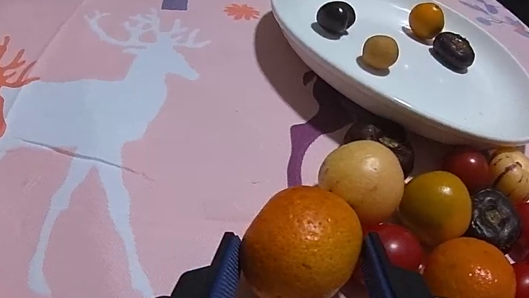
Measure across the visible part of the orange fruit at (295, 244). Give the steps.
Real span ≈ 3.6 cm
Endpoints: (257, 215), (345, 281)
Span in the image = √((345 - 257)² + (281 - 215)²) = 110 px
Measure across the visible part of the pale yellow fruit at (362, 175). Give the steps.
Real span ≈ 3.7 cm
Endpoints: (333, 150), (397, 205)
Span in the image = √((397 - 333)² + (205 - 150)²) = 84 px
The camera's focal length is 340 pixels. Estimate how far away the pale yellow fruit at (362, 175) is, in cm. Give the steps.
Distance = focal length · real span / span in the image = 340 · 3.7 / 84 = 15.0 cm
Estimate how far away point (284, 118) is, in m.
0.207
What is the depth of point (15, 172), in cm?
13.1
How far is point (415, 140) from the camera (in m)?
0.219
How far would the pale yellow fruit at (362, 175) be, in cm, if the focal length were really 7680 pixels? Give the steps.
Distance = focal length · real span / span in the image = 7680 · 3.7 / 84 = 338.3 cm
